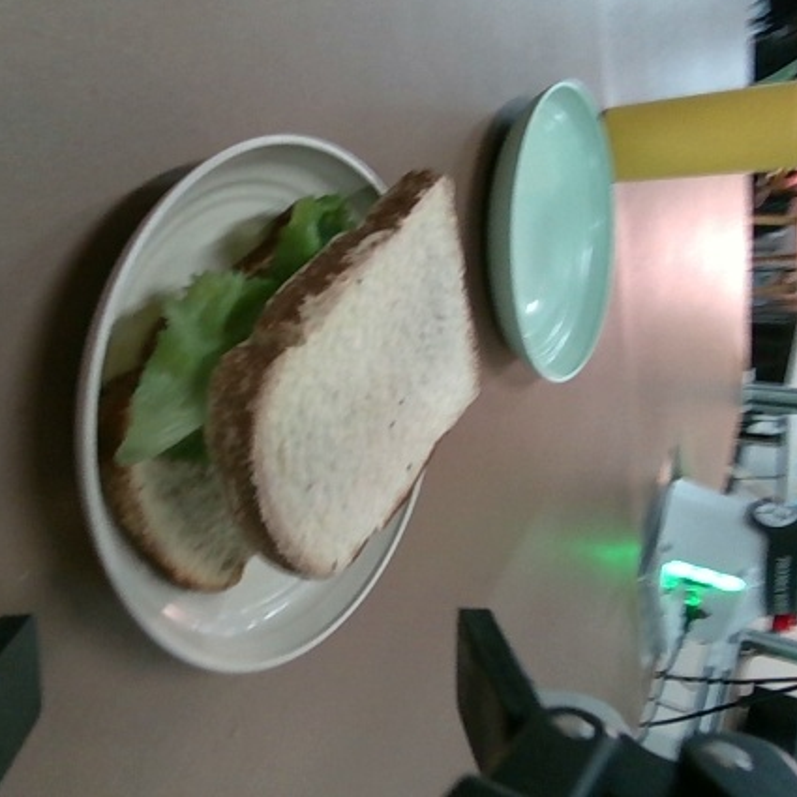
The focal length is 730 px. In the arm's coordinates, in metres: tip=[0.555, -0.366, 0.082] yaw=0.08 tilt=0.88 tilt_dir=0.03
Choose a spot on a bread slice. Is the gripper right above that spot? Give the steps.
Bread slice: pixel (357, 370)
Going straight down, the gripper lands at: (37, 539)
Error right in the image ≈ 0.085 m
Error up in the image ≈ 0.046 m
Image right, in the arm's axes = (cos(yaw), sin(yaw)) = (cos(0.08), sin(0.08)) = (0.997, 0.080)
Image up, in the arm's axes = (-sin(yaw), cos(yaw)) = (-0.080, 0.997)
Move = error right * image right + error up * image up = 0.085 * (0.997, 0.080) + 0.046 * (-0.080, 0.997) = (0.081, 0.053) m
Target = tip + move = (0.555, -0.366) + (0.081, 0.053) = (0.636, -0.313) m
Distance to move = sqrt(0.081^2 + 0.053^2) = 0.097 m
Lined up (within 0.02 m)? 0.097 >= 0.02, so no
